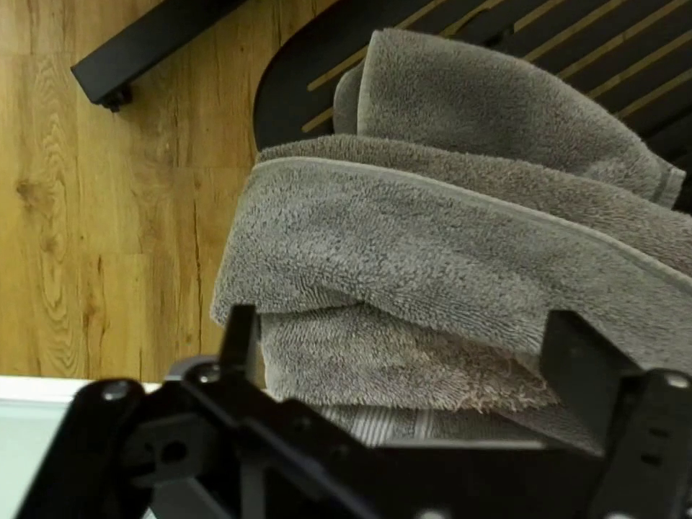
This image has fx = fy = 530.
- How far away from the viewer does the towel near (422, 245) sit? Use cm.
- 28.3 cm
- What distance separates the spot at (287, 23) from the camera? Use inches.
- 35.1 in
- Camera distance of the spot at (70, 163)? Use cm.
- 92.6 cm
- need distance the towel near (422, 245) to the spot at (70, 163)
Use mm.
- 856 mm
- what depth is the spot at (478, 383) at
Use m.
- 0.293 m
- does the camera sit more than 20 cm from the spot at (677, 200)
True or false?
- True
